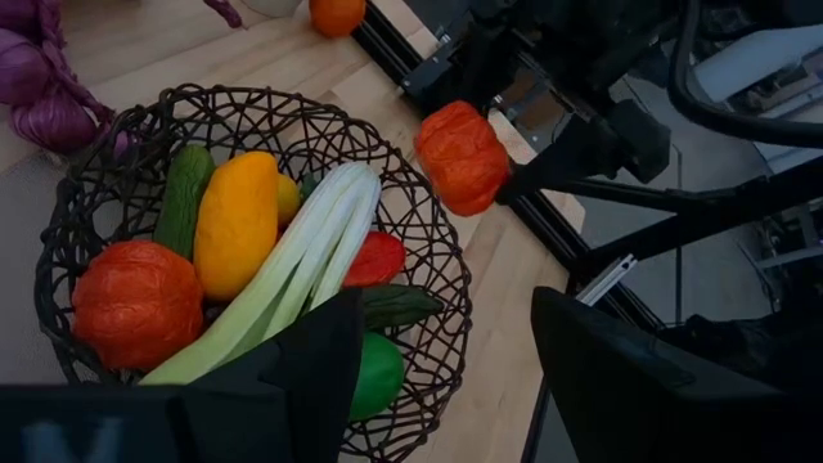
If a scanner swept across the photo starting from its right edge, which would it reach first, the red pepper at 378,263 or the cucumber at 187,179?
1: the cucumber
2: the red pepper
2
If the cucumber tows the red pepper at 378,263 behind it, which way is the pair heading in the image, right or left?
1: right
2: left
2
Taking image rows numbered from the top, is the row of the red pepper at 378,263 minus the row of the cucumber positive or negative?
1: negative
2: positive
2
